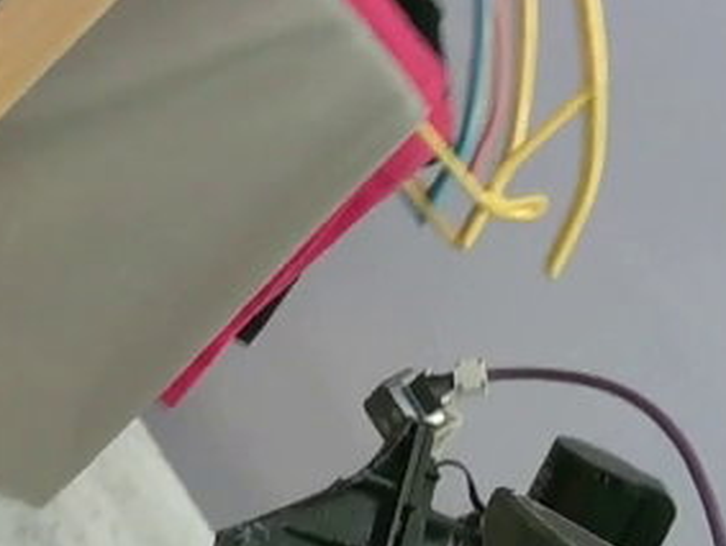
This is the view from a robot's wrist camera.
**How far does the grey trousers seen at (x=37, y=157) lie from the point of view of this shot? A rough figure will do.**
37 centimeters

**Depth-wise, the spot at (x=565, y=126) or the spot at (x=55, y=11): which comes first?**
the spot at (x=55, y=11)

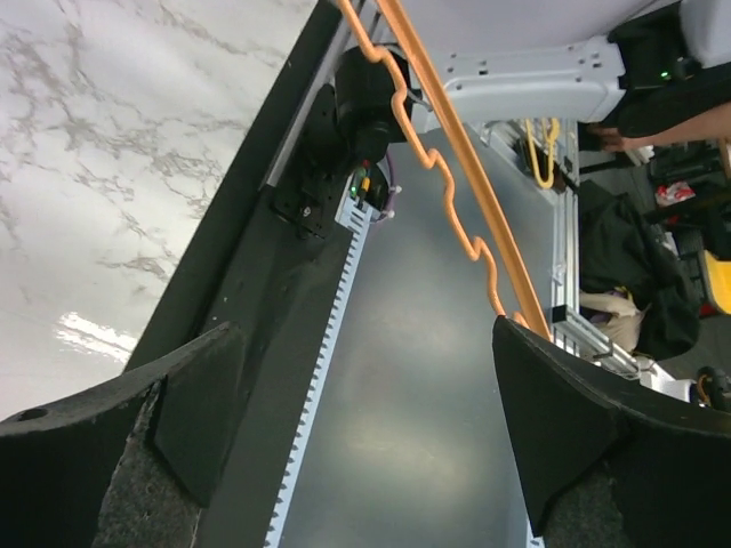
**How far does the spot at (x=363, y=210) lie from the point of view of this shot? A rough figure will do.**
53 centimeters

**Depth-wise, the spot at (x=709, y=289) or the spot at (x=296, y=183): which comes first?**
the spot at (x=296, y=183)

